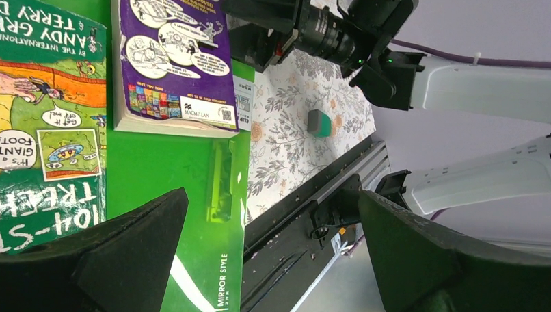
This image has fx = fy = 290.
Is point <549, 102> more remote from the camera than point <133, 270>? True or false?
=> True
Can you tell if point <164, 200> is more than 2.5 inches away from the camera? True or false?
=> True
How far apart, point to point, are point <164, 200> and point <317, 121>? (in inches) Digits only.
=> 17.1
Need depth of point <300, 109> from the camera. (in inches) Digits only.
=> 20.8
